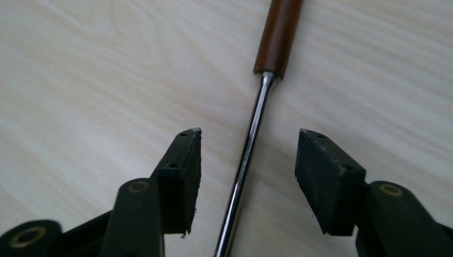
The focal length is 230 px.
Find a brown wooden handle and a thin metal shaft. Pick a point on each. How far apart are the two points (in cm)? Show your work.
Brown wooden handle: at (272, 56), depth ~ 12.8 cm
Thin metal shaft: at (268, 77), depth ~ 13.0 cm
Offset in the image plane ~ 1.2 cm
Depth offset = 13.0 - 12.8 = 0.2 cm
Distance = sqrt(offset in the image plane**2 + depth offset**2) = sqrt(1.2**2 + 0.2**2) = 1.2 cm
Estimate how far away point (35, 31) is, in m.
0.170
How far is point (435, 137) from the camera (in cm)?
12.0
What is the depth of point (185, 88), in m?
0.146
